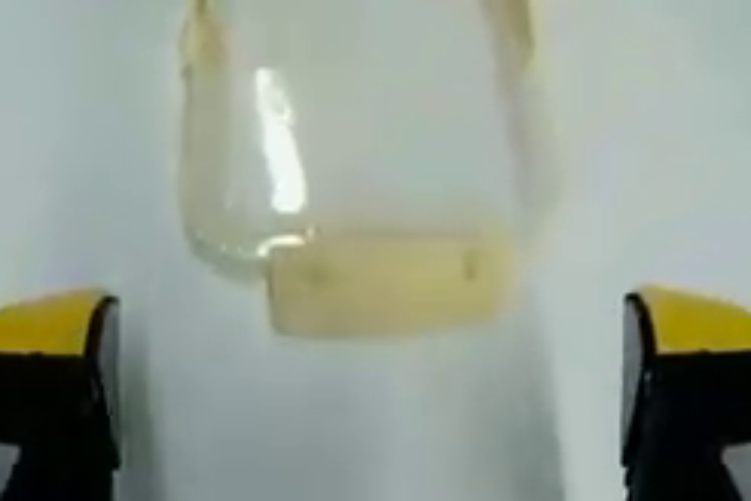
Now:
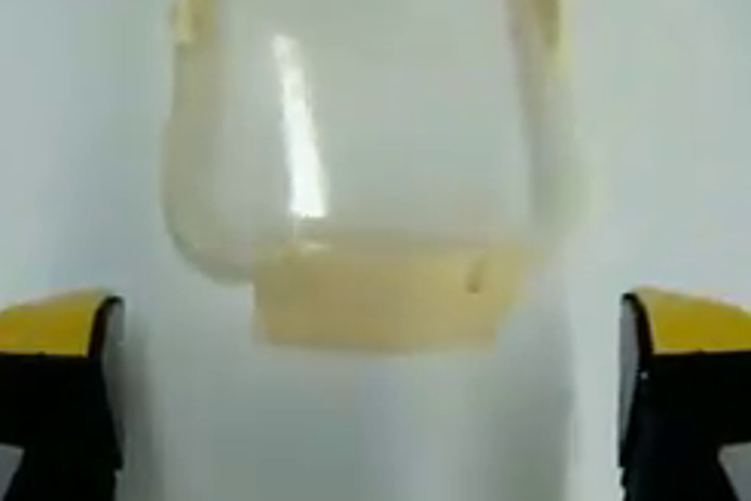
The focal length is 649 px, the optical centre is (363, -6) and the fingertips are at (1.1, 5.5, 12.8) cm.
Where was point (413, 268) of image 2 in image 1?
[414, 261]
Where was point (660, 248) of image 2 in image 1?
[643, 240]
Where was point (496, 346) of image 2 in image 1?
[494, 327]
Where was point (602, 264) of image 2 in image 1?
[588, 254]
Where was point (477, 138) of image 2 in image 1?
[463, 143]
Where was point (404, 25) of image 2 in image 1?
[389, 43]
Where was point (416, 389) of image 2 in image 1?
[421, 371]
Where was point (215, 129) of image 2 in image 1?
[226, 143]
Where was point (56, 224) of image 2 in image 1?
[57, 235]
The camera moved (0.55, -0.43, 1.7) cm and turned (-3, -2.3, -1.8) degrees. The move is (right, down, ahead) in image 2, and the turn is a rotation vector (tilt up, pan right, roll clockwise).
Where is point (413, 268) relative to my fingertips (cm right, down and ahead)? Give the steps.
Match in image 1: (414, 261)
Lens distortion: large, but it mostly cancels out here
Without the rotation = (414, 261) rotated by (3, 2.3, 1.8) degrees = (431, 225)
Disparity in y = 225 - 268 = -43 px
Pixels from centre = 225 - (-6) = 231 px
Depth = (focal length * move down - pixels from centre * move ahead) / disparity = (649 * (-0.43) - 231 * 1.7) / (-43) = (-279.07 - 392.7) / (-43) = -671.77 / (-43) = 15.6 cm
Right of the camera ~ 1.3 cm
Down from the camera ~ 7.0 cm
From the fingertips = (right, down, depth) - fingertips = (1.3, 7.0, 15.6) - (1.1, 5.5, 12.8) = (0.2, 1.5, 2.8) cm
Between the fingers? no
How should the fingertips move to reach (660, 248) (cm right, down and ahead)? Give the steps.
Match in image 1: (643, 240)
Lens distortion: too large to triangulate
Estimated depth ~ 16.4 cm
Right of the camera ~ 8.6 cm
Down from the camera ~ 7.4 cm
From the fingertips = (right, down, depth) - fingertips = (8.6, 7.4, 16.4) - (1.1, 5.5, 12.8) = (7.5, 1.9, 3.6) cm
Between the fingers? no
